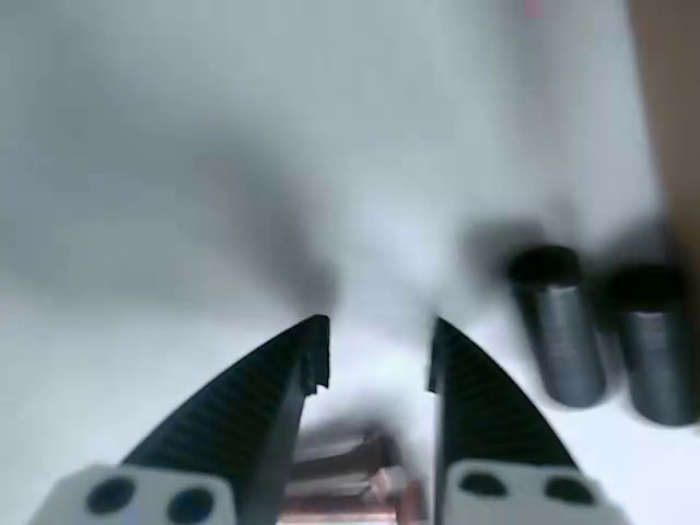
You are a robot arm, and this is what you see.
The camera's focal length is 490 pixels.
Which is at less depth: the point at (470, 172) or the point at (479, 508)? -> The point at (479, 508).
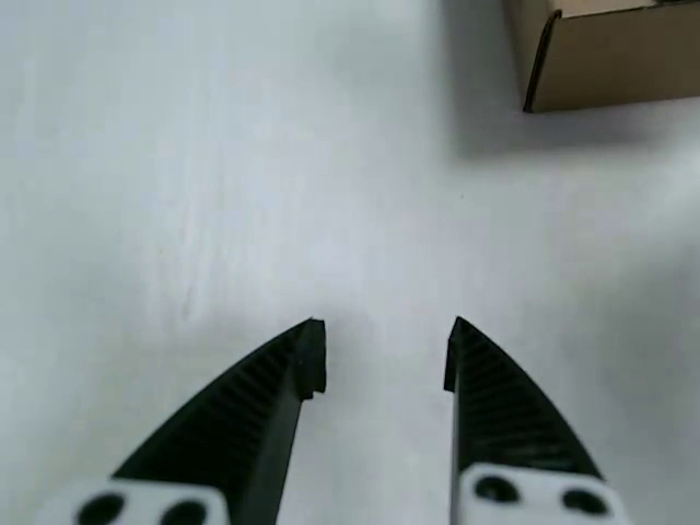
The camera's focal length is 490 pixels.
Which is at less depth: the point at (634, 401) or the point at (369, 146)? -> The point at (634, 401).
